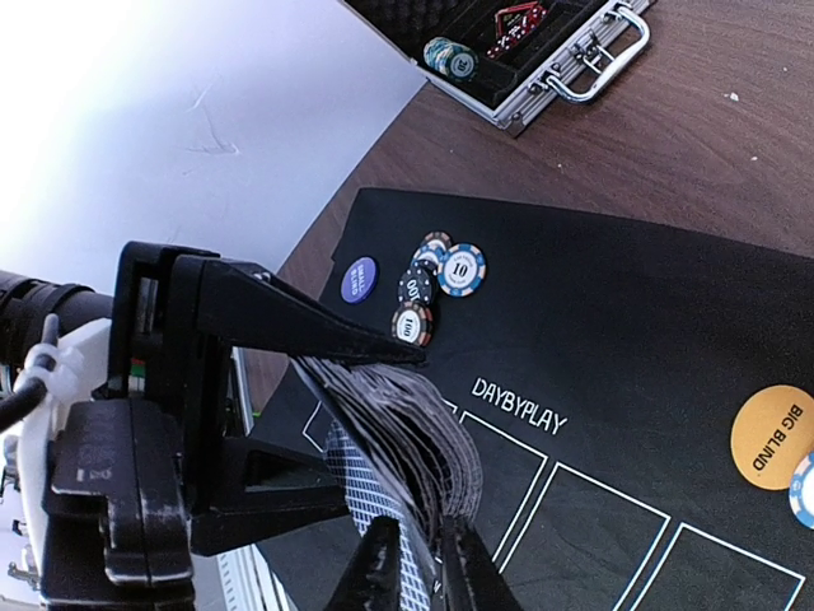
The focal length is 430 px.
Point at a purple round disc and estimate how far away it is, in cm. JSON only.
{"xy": [360, 276], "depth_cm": 40.7}
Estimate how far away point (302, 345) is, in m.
0.123
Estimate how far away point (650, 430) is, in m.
0.189
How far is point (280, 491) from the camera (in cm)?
13.7
